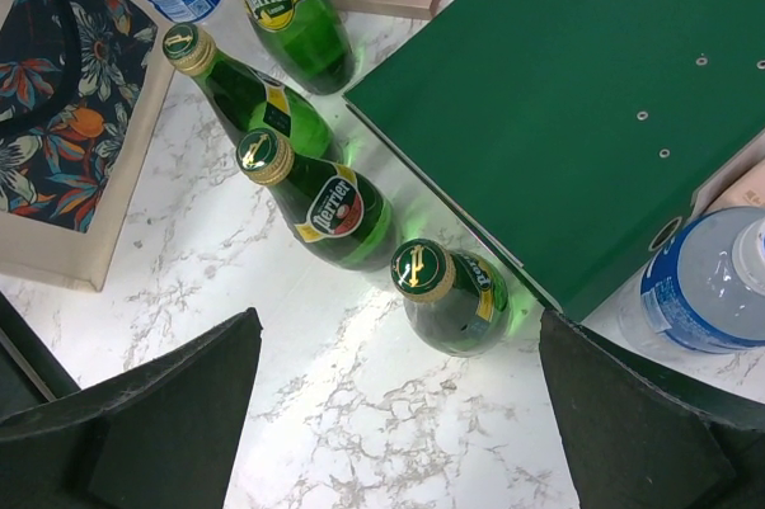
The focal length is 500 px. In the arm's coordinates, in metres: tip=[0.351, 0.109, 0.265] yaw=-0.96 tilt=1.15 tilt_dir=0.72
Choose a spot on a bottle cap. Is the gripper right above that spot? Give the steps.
Bottle cap: at (422, 272)
Where the gripper would land: (477, 369)
Offset right in the picture ≈ -0.004 m
Offset up in the picture ≈ 0.032 m
Picture right, in the arm's axes = (cos(yaw), sin(yaw)) = (cos(-0.96), sin(-0.96)) = (0.574, -0.819)
Picture up, in the arm's axes = (-sin(yaw), cos(yaw)) = (0.819, 0.574)
Move = offset right × picture right + offset up × picture up = -0.004 × (0.574, -0.819) + 0.032 × (0.819, 0.574) = (0.024, 0.022) m
New position = tip + move = (0.351, 0.109) + (0.024, 0.022) = (0.375, 0.131) m
Distance to move = √(0.024² + 0.022²) = 0.033 m
Lined up (within 0.02 m)? 0.033 ≥ 0.02, so no
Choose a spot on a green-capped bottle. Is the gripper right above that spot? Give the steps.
Green-capped bottle: at (332, 208)
Where the gripper would land: (477, 369)
Offset right in the picture ≈ -0.074 m
Offset up in the picture ≈ 0.092 m
Picture right, in the arm's axes = (cos(yaw), sin(yaw)) = (cos(-0.96), sin(-0.96)) = (0.574, -0.819)
Picture up, in the arm's axes = (-sin(yaw), cos(yaw)) = (0.819, 0.574)
Move = offset right × picture right + offset up × picture up = -0.074 × (0.574, -0.819) + 0.092 × (0.819, 0.574) = (0.033, 0.113) m
New position = tip + move = (0.351, 0.109) + (0.033, 0.113) = (0.384, 0.222) m
Distance to move = √(0.033² + 0.113²) = 0.118 m
Lined up (within 0.02 m)? 0.118 ≥ 0.02, so no
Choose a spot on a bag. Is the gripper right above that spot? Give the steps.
Bag: at (83, 75)
Where the gripper would land: (477, 369)
Offset right in the picture ≈ -0.328 m
Offset up in the picture ≈ 0.257 m
Picture right, in the arm's axes = (cos(yaw), sin(yaw)) = (cos(-0.96), sin(-0.96)) = (0.574, -0.819)
Picture up, in the arm's axes = (-sin(yaw), cos(yaw)) = (0.819, 0.574)
Move = offset right × picture right + offset up × picture up = -0.328 × (0.574, -0.819) + 0.257 × (0.819, 0.574) = (0.022, 0.416) m
New position = tip + move = (0.351, 0.109) + (0.022, 0.416) = (0.373, 0.525) m
Distance to move = √(0.022² + 0.416²) = 0.417 m
Lined up (within 0.02 m)? 0.417 ≥ 0.02, so no
